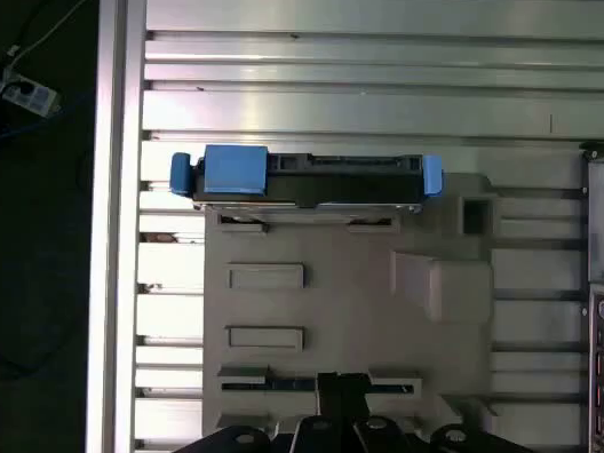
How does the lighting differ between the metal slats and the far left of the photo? Bright slats, dark left side
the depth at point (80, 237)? ~1.191 metres.
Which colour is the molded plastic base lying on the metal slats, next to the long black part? Grey
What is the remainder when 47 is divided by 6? Five
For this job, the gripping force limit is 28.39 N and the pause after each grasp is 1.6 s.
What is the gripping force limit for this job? The gripping force limit is 28.39 N.
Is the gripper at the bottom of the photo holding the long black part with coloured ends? No, the gripper is not holding that part.
